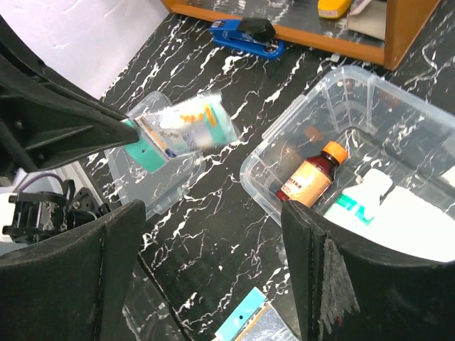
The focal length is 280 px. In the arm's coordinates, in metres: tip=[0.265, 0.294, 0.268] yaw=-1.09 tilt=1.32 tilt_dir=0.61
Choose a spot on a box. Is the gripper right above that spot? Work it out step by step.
Box: at (394, 133)
Where the gripper would land: (305, 254)
Error right in the picture ≈ 0.122 m
Error up in the picture ≈ 0.118 m
Picture right, in the arm's axes = (cos(yaw), sin(yaw)) = (cos(-1.09), sin(-1.09)) = (0.462, -0.887)
Picture up, in the arm's axes = (-sin(yaw), cos(yaw)) = (0.887, 0.462)
Move = error right × picture right + error up × picture up = 0.122 × (0.462, -0.887) + 0.118 × (0.887, 0.462) = (0.161, -0.054) m
Target = tip + move = (0.265, 0.294) + (0.161, -0.054) = (0.426, 0.240) m
Distance to move = √(0.161² + (-0.054)²) = 0.170 m
Lined up (within 0.02 m)? 0.170 ≥ 0.02, so no
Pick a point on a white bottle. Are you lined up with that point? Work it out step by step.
White bottle: at (354, 209)
Where the gripper would land: (305, 254)
Error right in the picture ≈ 0.067 m
Error up in the picture ≈ 0.038 m
Picture right, in the arm's axes = (cos(yaw), sin(yaw)) = (cos(-1.09), sin(-1.09)) = (0.462, -0.887)
Picture up, in the arm's axes = (-sin(yaw), cos(yaw)) = (0.887, 0.462)
Move = error right × picture right + error up × picture up = 0.067 × (0.462, -0.887) + 0.038 × (0.887, 0.462) = (0.065, -0.042) m
Target = tip + move = (0.265, 0.294) + (0.065, -0.042) = (0.330, 0.252) m
Distance to move = √(0.065² + (-0.042)²) = 0.077 m
Lined up (within 0.02 m)? 0.077 ≥ 0.02, so no
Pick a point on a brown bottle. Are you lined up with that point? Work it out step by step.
Brown bottle: at (315, 174)
Where the gripper would land: (305, 254)
Error right in the picture ≈ 0.031 m
Error up in the picture ≈ 0.086 m
Picture right, in the arm's axes = (cos(yaw), sin(yaw)) = (cos(-1.09), sin(-1.09)) = (0.462, -0.887)
Picture up, in the arm's axes = (-sin(yaw), cos(yaw)) = (0.887, 0.462)
Move = error right × picture right + error up × picture up = 0.031 × (0.462, -0.887) + 0.086 × (0.887, 0.462) = (0.091, 0.012) m
Target = tip + move = (0.265, 0.294) + (0.091, 0.012) = (0.356, 0.306) m
Distance to move = √(0.091² + 0.012²) = 0.092 m
Lined up (within 0.02 m)? 0.092 ≥ 0.02, so no
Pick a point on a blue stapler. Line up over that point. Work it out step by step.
Blue stapler: at (249, 35)
Where the gripper would land: (305, 254)
Error right in the picture ≈ -0.038 m
Error up in the picture ≈ 0.345 m
Picture right, in the arm's axes = (cos(yaw), sin(yaw)) = (cos(-1.09), sin(-1.09)) = (0.462, -0.887)
Picture up, in the arm's axes = (-sin(yaw), cos(yaw)) = (0.887, 0.462)
Move = error right × picture right + error up × picture up = -0.038 × (0.462, -0.887) + 0.345 × (0.887, 0.462) = (0.288, 0.193) m
Target = tip + move = (0.265, 0.294) + (0.288, 0.193) = (0.553, 0.487) m
Distance to move = √(0.288² + 0.193²) = 0.347 m
Lined up already (within 0.02 m)? 0.347 ≥ 0.02, so no
